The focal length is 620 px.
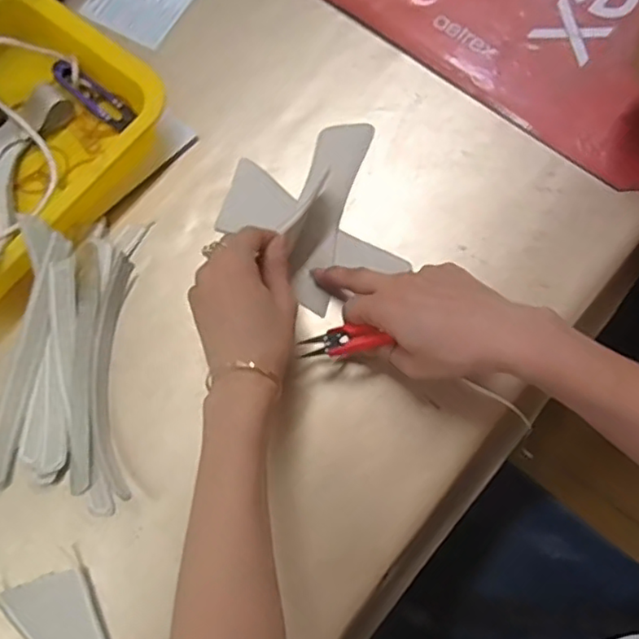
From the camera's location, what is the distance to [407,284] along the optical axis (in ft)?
1.355

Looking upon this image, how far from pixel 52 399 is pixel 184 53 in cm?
31.8

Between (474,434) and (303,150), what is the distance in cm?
26.7

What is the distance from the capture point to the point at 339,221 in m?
0.503

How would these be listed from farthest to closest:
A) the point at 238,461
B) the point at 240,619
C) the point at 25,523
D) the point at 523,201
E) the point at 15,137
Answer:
1. the point at 15,137
2. the point at 523,201
3. the point at 25,523
4. the point at 238,461
5. the point at 240,619

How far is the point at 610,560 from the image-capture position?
0.507 m

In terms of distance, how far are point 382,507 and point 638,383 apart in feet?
0.612

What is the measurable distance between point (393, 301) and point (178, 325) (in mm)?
177

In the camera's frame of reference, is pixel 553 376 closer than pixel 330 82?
Yes

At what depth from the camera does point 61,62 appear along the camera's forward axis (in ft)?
1.822

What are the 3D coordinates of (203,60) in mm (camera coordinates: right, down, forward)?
(-98, -218, 575)

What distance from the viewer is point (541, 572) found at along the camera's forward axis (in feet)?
1.664

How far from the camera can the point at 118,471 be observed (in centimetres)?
44.8

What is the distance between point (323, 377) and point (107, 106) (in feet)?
0.960

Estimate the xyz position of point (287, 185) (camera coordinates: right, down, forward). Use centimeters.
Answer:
(-2.4, -10.4, 51.6)

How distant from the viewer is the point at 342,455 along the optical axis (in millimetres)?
436

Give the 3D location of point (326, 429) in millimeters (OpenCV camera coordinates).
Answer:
(6, 82, 444)

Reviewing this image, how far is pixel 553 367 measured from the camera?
362mm

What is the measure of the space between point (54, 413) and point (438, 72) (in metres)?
0.407

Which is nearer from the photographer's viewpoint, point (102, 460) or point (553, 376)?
point (553, 376)

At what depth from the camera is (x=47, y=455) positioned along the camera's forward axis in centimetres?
44.7

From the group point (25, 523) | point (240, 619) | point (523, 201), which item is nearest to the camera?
point (240, 619)
